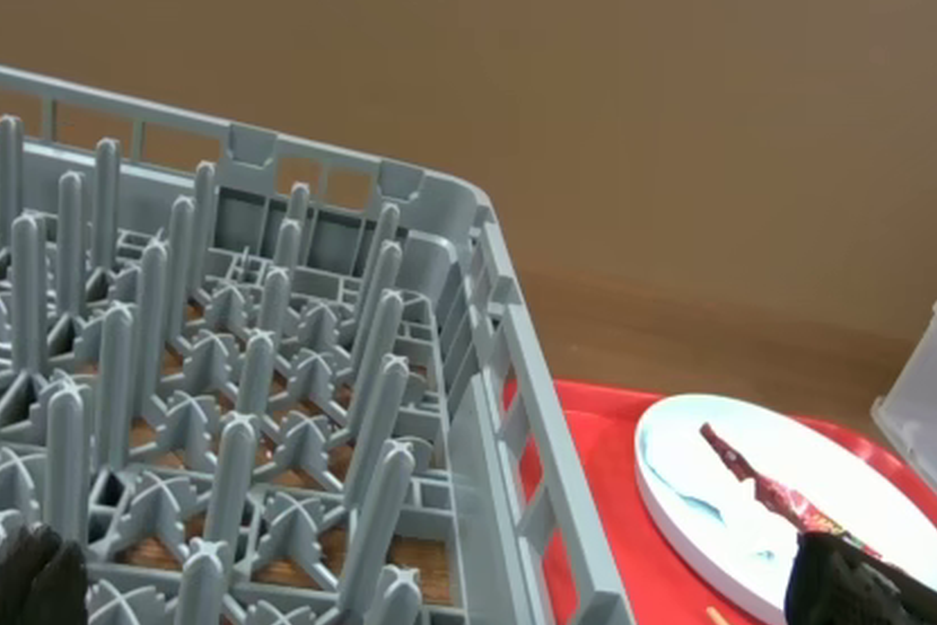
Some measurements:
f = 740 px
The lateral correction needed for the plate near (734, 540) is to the right.
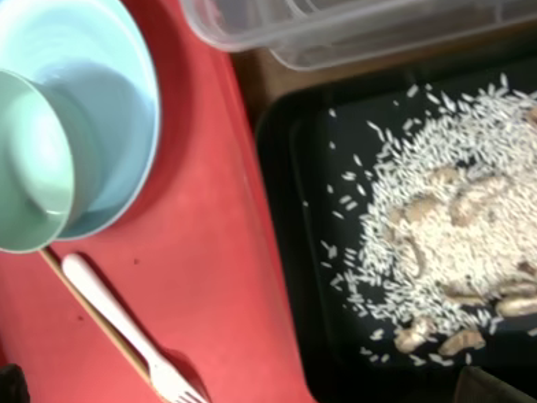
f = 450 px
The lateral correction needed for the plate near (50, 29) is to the left.
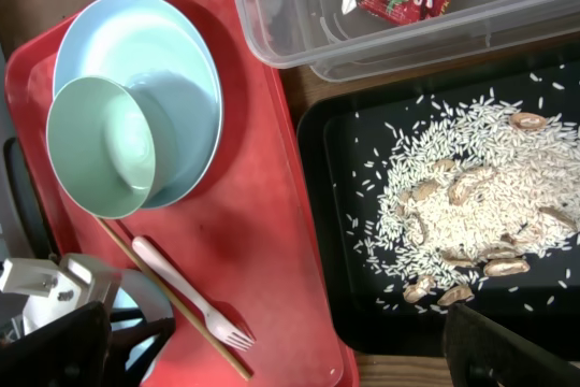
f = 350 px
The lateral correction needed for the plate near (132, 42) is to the left.
